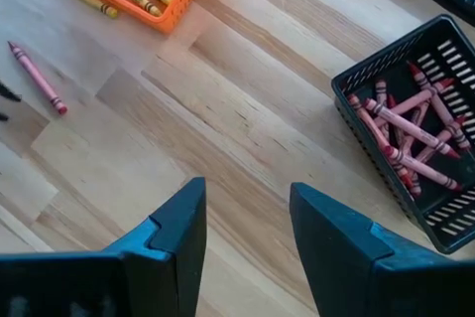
Which side of the reddish crayon @ [441, 109] would I tap, right or left as seen in the image, to move it farther from the red crayon @ [29, 67]?
(A) left
(B) right
Answer: A
If grasping right here misses the red crayon @ [29, 67], should the retry be further to the left or right in the camera view?
(A) left
(B) right
Answer: A
